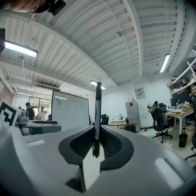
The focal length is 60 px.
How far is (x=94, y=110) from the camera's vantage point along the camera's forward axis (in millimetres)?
4415

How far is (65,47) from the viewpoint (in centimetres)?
114.3

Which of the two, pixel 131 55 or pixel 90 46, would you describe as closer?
pixel 90 46

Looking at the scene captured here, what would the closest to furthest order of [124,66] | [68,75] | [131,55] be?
1. [131,55]
2. [124,66]
3. [68,75]

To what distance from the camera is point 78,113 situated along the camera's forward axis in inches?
58.95

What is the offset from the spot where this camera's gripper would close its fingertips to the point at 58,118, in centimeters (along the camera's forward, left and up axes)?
(88.6, 77.6, -35.2)

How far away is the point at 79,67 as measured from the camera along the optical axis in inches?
79.52

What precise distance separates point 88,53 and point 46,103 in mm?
4941

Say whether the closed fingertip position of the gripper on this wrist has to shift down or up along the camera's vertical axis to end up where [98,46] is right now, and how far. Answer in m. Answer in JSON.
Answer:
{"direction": "up", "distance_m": 1.474}

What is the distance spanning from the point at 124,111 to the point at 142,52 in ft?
9.474

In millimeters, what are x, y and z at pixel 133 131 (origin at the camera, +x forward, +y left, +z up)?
(1846, -1342, -1275)

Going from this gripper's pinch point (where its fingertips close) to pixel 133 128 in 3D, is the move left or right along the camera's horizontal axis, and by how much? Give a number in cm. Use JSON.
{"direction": "right", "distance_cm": 135.8}

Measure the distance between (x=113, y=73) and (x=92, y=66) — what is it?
3.519ft

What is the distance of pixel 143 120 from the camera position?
231.0cm

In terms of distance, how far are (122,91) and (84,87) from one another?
2339 mm

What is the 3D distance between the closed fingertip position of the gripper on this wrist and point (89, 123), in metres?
1.844

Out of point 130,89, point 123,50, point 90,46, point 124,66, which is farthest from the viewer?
point 130,89

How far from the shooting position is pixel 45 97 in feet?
12.520

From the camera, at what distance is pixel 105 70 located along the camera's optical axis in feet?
7.651

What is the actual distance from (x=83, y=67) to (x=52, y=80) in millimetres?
1797

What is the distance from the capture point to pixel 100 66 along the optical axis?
1921 millimetres

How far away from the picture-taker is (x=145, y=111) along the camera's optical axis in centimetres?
230.7

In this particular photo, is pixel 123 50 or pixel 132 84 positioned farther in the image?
pixel 132 84

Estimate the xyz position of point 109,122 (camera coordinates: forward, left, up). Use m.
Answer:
(3.512, -0.749, -1.562)

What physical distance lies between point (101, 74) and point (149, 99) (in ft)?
8.793

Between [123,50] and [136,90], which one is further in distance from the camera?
[136,90]

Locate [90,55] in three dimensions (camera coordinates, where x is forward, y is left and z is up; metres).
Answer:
(1.496, 0.237, 1.301)
